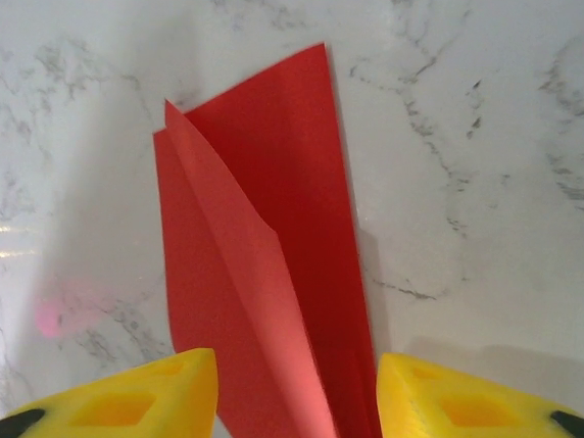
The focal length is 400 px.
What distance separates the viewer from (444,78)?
11.0 centimetres

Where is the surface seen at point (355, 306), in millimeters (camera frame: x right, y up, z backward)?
(20, -27, -124)

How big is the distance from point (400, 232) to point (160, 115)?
0.127 metres

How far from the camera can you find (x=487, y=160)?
0.339ft

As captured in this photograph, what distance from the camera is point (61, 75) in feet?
0.818

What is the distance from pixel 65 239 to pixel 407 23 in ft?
0.724

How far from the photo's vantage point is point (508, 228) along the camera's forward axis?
10.0 cm

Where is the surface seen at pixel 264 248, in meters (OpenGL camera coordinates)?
(-0.009, -0.010, -0.132)

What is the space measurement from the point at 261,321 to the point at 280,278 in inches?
0.81

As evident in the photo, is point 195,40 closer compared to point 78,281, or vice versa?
point 195,40

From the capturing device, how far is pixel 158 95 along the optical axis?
188mm

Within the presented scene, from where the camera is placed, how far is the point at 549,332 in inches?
3.71

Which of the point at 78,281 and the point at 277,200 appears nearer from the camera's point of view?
the point at 277,200

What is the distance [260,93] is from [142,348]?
131mm

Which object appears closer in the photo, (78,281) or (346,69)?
(346,69)

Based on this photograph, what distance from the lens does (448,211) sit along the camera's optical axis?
4.29 inches

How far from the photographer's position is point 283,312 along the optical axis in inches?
5.06

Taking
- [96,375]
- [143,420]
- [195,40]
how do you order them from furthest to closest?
[96,375], [195,40], [143,420]

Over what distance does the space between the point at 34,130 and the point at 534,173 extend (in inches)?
11.68

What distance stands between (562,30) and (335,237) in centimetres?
8.0

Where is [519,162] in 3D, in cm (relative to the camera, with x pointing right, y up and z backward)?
(5.7, 1.4, -9.9)

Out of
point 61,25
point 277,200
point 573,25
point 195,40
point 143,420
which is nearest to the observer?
point 143,420

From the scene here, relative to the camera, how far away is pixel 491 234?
102 millimetres
